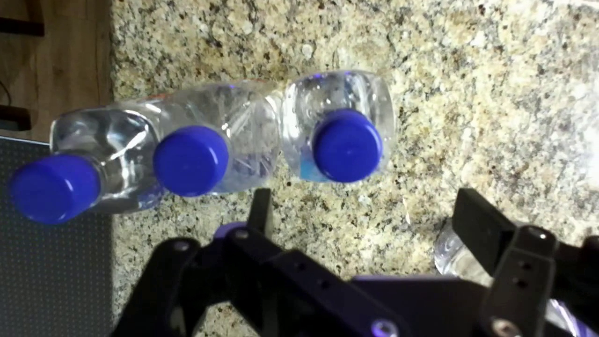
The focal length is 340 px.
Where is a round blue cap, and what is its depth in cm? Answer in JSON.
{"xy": [346, 142], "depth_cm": 14.2}
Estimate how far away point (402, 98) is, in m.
0.313
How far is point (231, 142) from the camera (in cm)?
17.2
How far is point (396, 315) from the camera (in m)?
0.074
